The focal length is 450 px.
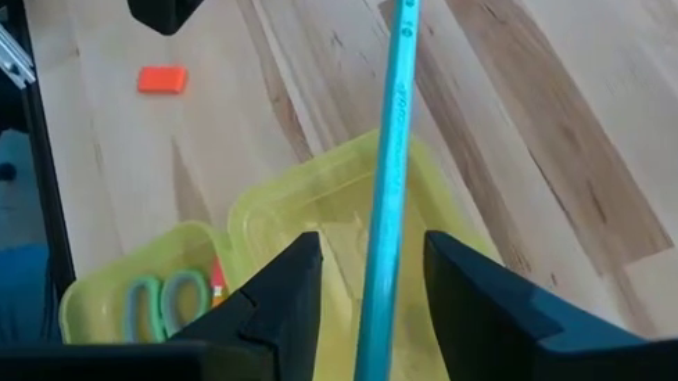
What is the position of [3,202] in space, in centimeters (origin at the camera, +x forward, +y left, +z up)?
(154.4, 116.4, -4.3)

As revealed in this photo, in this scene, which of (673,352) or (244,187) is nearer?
(673,352)

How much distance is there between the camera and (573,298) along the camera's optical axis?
26.5cm

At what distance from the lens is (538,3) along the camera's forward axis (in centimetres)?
30.0

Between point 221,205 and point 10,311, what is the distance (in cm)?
56.4

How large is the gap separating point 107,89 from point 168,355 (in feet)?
1.427

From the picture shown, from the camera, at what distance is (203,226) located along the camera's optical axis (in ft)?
1.021

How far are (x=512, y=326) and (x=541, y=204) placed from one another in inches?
9.35

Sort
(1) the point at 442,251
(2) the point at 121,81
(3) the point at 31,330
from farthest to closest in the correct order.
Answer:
1. (3) the point at 31,330
2. (2) the point at 121,81
3. (1) the point at 442,251

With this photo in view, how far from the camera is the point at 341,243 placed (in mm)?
313

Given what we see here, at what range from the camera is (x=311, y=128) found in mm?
336

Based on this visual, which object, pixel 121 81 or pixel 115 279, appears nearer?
pixel 115 279

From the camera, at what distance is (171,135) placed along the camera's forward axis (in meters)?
0.375

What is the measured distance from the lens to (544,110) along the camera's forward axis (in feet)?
0.945

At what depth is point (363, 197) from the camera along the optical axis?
31.3 centimetres

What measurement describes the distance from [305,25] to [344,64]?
0.164 feet

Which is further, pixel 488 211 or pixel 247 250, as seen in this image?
pixel 247 250

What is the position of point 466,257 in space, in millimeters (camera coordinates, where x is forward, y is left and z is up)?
(90, -25, -13)

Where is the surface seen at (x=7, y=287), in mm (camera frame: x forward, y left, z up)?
(704, 521, -152)

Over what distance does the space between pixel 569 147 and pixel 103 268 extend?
341 mm

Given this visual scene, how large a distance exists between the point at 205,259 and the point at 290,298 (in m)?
0.288

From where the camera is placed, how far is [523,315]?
0.217 ft

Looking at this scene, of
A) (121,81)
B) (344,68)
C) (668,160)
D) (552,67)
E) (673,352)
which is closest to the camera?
(673,352)
